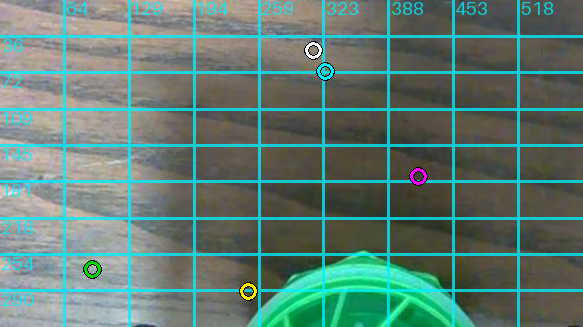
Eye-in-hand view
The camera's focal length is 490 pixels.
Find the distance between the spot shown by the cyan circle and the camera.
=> 0.11 meters
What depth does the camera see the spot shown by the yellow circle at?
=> 0.12 meters
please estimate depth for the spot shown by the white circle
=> 0.11 meters
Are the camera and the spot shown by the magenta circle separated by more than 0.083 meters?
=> yes
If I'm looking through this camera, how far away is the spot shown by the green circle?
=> 0.12 meters
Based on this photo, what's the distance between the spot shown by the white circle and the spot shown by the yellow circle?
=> 0.06 meters
